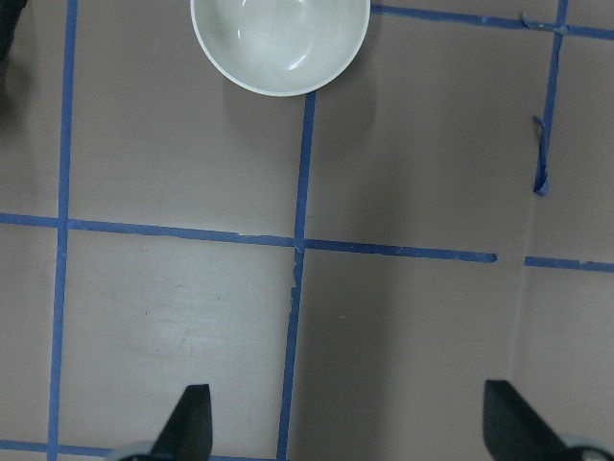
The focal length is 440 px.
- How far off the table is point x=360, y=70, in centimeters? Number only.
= 0.0
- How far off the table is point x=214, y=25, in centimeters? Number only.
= 4.1
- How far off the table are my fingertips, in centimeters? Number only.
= 30.5
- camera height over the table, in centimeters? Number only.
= 46.0
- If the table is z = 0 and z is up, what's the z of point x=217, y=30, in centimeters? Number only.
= 3.9
